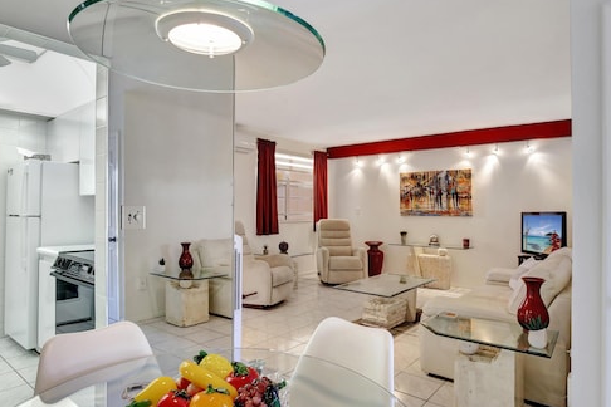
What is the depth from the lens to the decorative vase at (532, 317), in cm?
206.2
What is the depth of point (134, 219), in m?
2.207
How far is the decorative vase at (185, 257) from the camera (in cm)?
249.6
